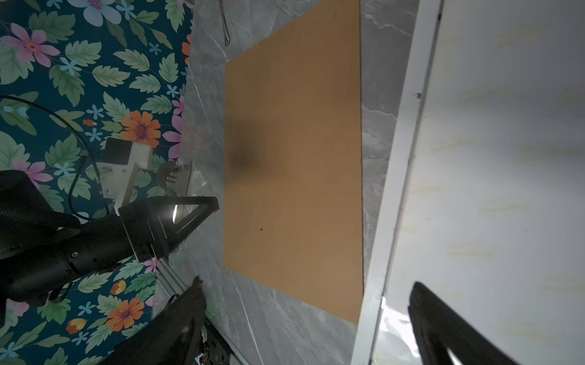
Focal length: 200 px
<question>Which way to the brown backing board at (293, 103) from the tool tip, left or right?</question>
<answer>Looks like left.</answer>
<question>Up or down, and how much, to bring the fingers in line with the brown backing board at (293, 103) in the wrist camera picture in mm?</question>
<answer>Approximately 40 mm up.</answer>
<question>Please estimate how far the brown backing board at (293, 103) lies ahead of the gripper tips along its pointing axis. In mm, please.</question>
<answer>Roughly 274 mm.</answer>
